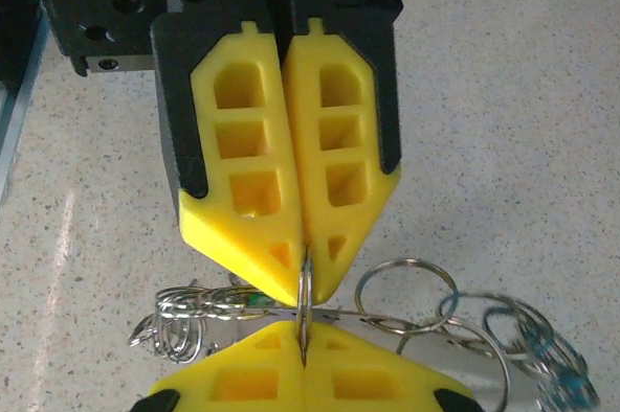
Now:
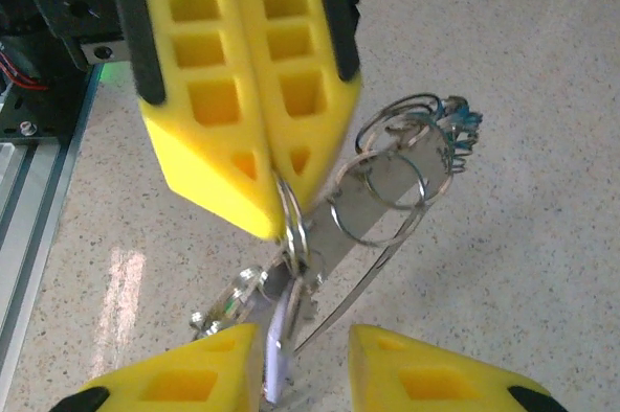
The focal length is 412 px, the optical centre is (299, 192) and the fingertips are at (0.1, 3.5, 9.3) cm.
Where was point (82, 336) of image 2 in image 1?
[37, 306]
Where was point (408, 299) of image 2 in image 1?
[370, 282]
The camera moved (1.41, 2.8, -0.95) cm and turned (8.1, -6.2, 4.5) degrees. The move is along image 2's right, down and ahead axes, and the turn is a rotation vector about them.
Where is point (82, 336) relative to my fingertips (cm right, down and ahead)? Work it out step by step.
In image 1: (37, 306)
Lens distortion: small
Corrected for the turn = (37, 306) rotated by (-8.1, 6.2, -4.5) degrees = (96, 381)
Shift in y = 381 - 336 = 45 px
Pixels from centre = 381 - 192 = 189 px
Depth = (focal length × move down - pixels from centre × move ahead) / shift = (412 × 2.8 - 189 × (-0.95)) / 45 = (1153.6 - (-179.55)) / 45 = 1333.15 / 45 = 29.6 cm
Right of the camera ≈ -15.8 cm
Down from the camera ≈ 10.5 cm
Offset = (right, down, depth) - fingertips = (-15.8, 10.5, 29.6) - (0.1, 3.5, 9.3) = (-15.9, 7.0, 20.3) cm
Is that point where the fingertips would close? no
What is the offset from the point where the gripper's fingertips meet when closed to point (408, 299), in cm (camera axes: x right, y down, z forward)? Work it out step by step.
In image 1: (370, 282)
Lens distortion: small
Corrected for the turn = (370, 282) rotated by (-8.1, 6.2, -4.5) degrees = (431, 341)
Shift in y = 341 - 299 = 42 px
Pixels from centre = 341 - 192 = 149 px
Depth = (focal length × move down - pixels from centre × move ahead) / shift = (412 × 2.8 - 149 × (-0.95)) / 42 = (1153.6 - (-141.55)) / 42 = 1295.15 / 42 = 30.8 cm
Right of the camera = (x - centre x) × depth / focal length = (408 - 299) × 30.8 / 412 = 8.1 cm
Down from the camera = (y - centre y) × depth / focal length = (299 - 192) × 30.8 / 412 = 8.0 cm
Offset = (right, down, depth) - fingertips = (8.1, 8.0, 30.8) - (0.1, 3.5, 9.3) = (8.0, 4.5, 21.5) cm
Is that point where the fingertips would close? no
